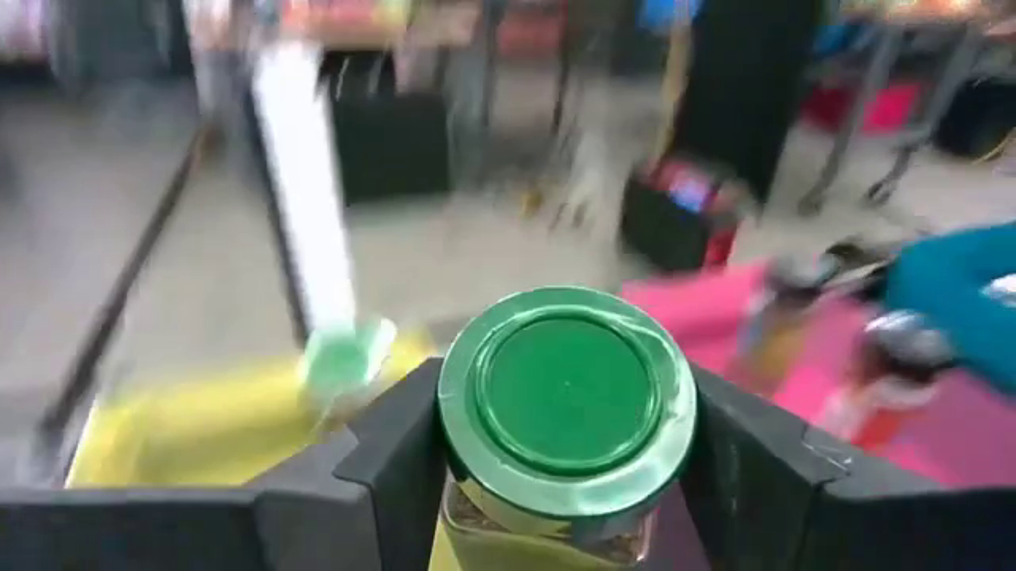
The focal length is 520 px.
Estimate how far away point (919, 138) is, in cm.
286.1
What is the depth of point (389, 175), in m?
2.504
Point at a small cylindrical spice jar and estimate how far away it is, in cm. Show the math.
Pixel: (565, 389)
Opposite edges: (445, 429), (692, 429)
Size in the image = 692 - 445 = 247 px
True size ≈ 3.9 cm
Distance from the camera = focal length * true size / size in the image = 520 * 3.9 / 247 = 8.2 cm
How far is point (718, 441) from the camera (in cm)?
8.1
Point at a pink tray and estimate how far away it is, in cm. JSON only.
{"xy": [954, 444], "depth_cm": 33.7}
